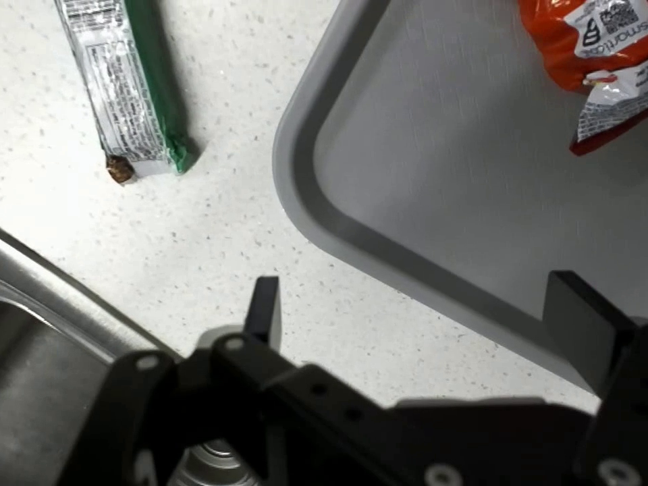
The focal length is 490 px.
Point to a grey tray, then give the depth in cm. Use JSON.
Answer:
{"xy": [458, 169], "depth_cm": 26.5}

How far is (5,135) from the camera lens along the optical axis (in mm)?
284

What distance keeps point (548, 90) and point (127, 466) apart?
24.4 cm

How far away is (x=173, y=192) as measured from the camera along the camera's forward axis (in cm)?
28.9

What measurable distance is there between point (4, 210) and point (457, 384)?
311 millimetres

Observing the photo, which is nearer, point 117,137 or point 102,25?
point 102,25

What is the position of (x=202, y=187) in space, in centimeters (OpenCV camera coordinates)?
(-7.1, -3.2, 28.7)

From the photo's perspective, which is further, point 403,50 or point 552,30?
point 403,50

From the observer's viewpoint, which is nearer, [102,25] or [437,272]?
[102,25]

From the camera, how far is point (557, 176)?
0.858ft

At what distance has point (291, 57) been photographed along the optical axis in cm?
25.1

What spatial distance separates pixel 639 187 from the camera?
260 mm

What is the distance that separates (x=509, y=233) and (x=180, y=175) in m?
0.190

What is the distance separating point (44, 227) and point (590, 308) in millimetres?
304

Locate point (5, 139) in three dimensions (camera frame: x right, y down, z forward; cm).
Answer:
(-18.6, -6.0, 28.5)

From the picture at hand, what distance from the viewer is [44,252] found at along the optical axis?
316 millimetres

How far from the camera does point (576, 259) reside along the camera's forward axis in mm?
281

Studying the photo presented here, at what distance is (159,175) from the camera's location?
0.286 m
